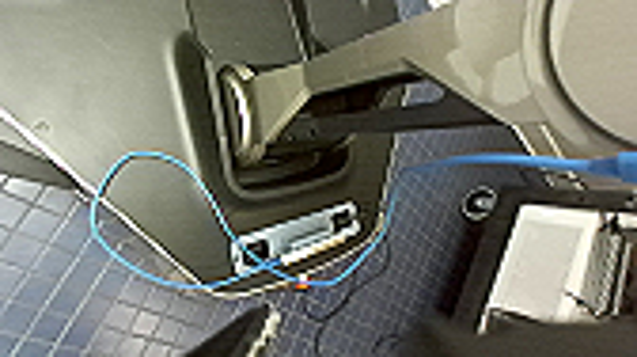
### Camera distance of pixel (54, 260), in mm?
It's about 617 millimetres away.

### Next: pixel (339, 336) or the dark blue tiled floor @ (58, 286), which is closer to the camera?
Closer: the dark blue tiled floor @ (58, 286)

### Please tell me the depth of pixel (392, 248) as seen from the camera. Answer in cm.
Somewhere near 114.7 centimetres.

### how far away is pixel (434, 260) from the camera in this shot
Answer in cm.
About 127.9 centimetres.

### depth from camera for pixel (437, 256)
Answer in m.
About 1.294 metres from the camera.

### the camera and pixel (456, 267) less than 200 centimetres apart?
Yes.

